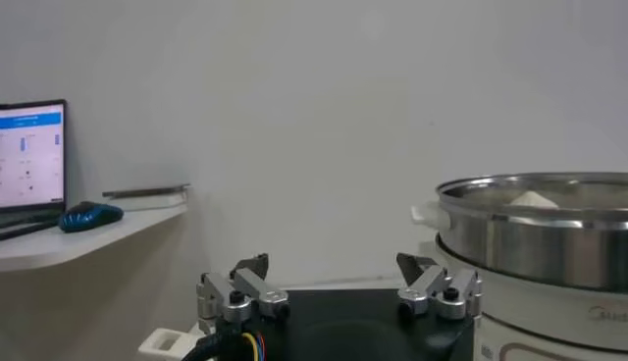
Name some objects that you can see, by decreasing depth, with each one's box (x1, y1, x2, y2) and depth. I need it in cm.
- laptop: [0, 100, 67, 240], 68.8 cm
- blue computer mouse: [59, 201, 124, 232], 48.2 cm
- white electric steamer pot: [412, 173, 628, 361], 29.7 cm

